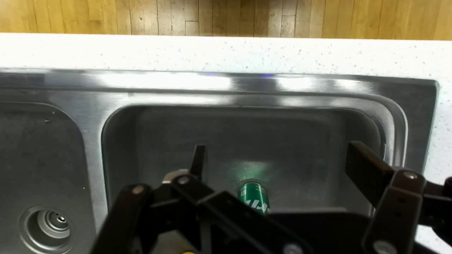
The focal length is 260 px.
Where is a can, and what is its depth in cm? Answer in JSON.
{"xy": [253, 198], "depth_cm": 40.5}
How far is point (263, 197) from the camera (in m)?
0.415
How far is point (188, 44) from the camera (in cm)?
30.2
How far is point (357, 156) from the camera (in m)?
0.146
